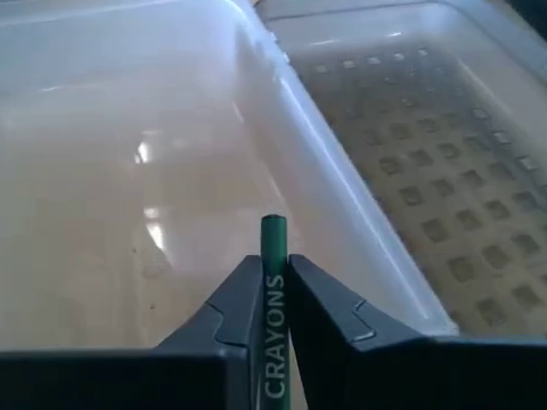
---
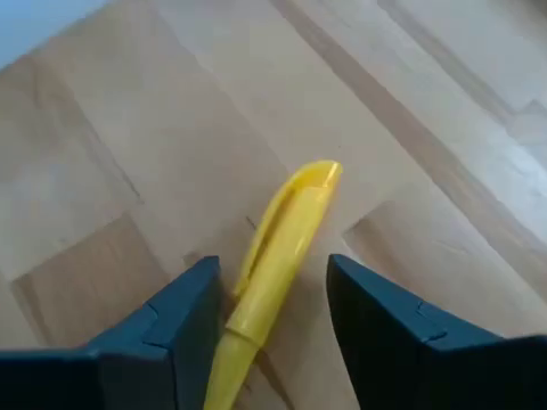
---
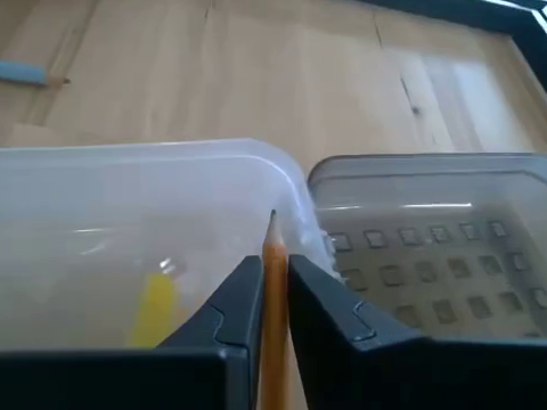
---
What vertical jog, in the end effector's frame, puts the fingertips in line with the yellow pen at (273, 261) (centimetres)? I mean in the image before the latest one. 0.3 cm up
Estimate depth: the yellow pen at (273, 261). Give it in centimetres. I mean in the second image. 10.8 cm
